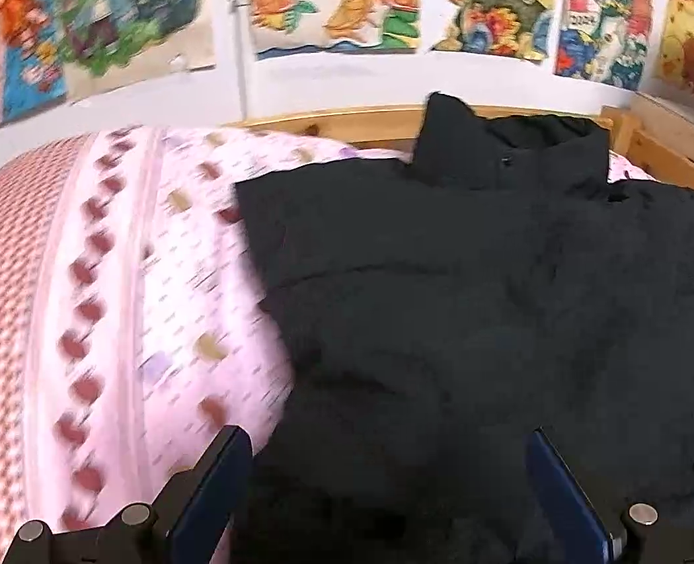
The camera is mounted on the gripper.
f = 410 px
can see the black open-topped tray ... Nope
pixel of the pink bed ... column 65, row 359
